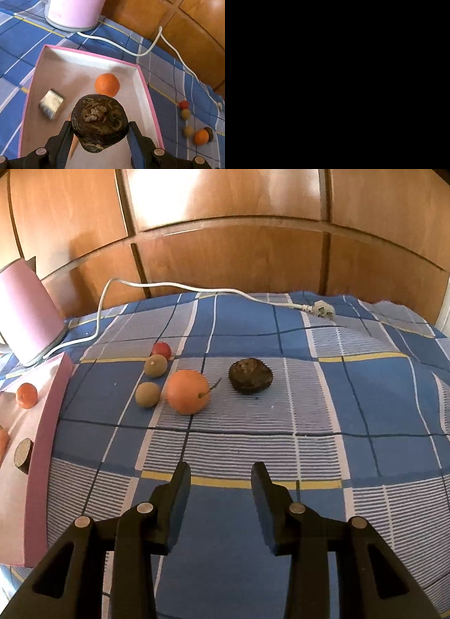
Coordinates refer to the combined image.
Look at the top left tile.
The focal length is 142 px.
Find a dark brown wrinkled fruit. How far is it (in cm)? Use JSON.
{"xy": [99, 126], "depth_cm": 9.9}
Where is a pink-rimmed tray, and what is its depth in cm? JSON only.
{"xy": [131, 87], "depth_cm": 26.7}
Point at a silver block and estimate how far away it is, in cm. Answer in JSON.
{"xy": [51, 104], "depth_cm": 16.0}
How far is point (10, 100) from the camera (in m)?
0.171
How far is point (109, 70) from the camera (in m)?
0.270
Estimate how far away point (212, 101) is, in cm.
36.0
